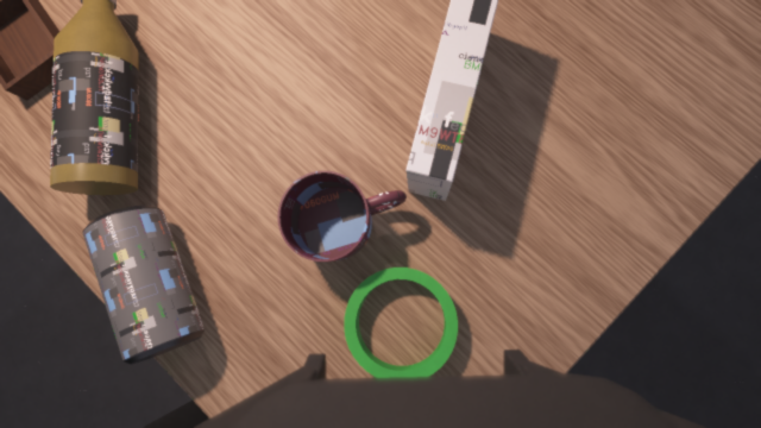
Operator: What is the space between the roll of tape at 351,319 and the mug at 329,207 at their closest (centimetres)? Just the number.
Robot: 2.4
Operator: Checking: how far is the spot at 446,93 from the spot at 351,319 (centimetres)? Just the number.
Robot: 20.0
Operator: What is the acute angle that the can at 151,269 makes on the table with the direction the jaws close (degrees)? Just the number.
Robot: 69
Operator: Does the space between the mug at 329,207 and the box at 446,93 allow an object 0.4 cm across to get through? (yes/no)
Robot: yes
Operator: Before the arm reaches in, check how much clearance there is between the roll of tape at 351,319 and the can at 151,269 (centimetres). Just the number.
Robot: 12.1
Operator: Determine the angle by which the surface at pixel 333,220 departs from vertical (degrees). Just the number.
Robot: 90
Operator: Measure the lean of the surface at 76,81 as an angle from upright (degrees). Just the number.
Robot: 83
